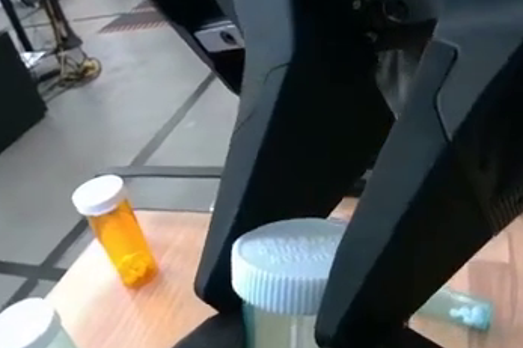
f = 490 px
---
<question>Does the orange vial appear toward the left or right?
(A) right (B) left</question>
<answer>B</answer>
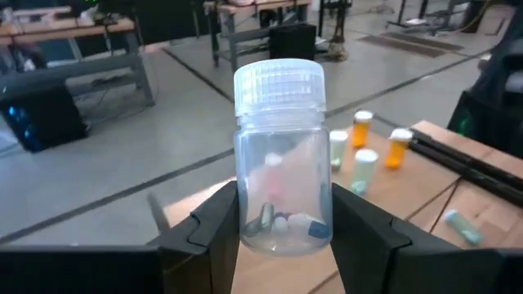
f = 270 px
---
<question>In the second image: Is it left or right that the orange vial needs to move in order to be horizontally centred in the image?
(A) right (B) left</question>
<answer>B</answer>
